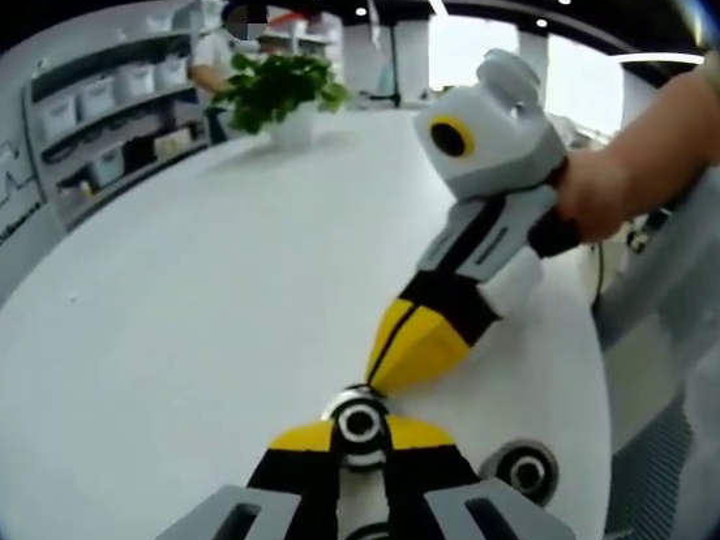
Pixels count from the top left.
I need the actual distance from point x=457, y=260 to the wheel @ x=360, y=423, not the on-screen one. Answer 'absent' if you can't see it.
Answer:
101 millimetres
